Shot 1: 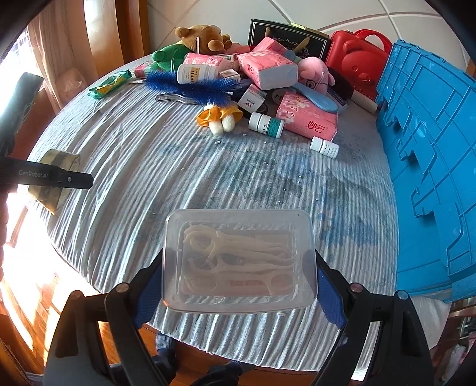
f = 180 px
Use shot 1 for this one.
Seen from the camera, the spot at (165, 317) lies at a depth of 16.5 centimetres.
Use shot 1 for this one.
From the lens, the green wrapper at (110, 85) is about 37.6 centimetres away.
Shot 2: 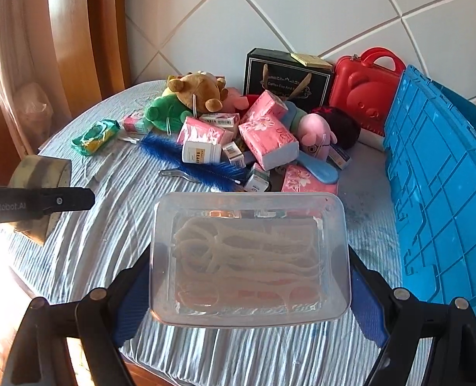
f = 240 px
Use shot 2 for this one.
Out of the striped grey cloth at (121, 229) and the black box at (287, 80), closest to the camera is the striped grey cloth.
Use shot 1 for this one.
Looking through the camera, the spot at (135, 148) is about 27.9 centimetres away.
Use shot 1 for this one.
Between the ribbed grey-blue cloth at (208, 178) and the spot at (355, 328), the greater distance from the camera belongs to the ribbed grey-blue cloth at (208, 178).
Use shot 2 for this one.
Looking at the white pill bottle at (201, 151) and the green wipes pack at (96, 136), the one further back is the green wipes pack.
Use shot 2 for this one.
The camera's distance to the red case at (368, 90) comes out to 58.0 centimetres.
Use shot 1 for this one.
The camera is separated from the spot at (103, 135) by 29.5 centimetres.
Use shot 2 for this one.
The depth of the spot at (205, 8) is 66.3 centimetres.
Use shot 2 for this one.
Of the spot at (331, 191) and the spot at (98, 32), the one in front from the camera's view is the spot at (331, 191).
